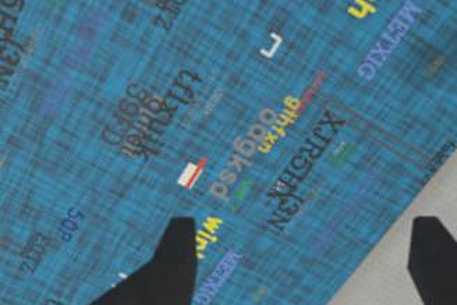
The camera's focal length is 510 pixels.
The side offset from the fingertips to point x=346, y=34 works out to 29 mm right.
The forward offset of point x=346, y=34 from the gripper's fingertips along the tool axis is 120 mm.
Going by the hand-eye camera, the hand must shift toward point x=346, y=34 up.
